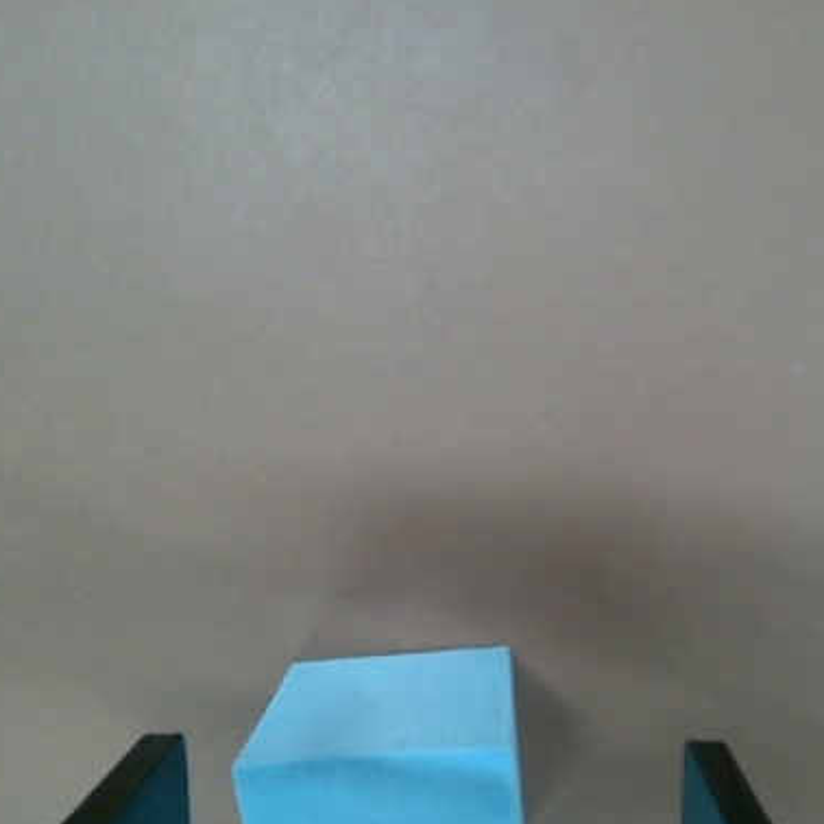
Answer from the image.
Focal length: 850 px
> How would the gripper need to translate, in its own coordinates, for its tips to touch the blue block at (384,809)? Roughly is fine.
The fingertips need to go 13 millimetres to the left, 18 millimetres down and 12 millimetres forward.
